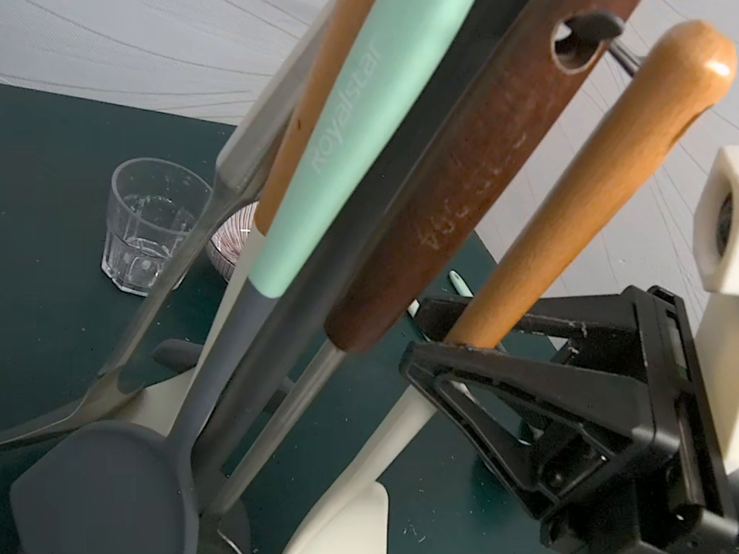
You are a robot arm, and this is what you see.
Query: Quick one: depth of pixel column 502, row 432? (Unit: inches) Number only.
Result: 6.7
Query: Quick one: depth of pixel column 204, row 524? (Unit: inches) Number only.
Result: 9.3
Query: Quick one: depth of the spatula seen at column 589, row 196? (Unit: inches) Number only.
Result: 5.1
